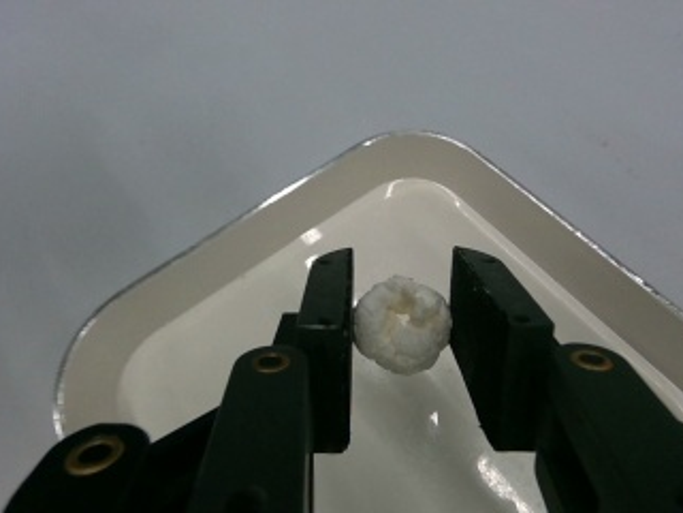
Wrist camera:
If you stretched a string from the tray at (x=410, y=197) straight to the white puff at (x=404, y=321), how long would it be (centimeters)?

9 cm

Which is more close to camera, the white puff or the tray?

The white puff

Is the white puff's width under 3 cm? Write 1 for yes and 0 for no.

1

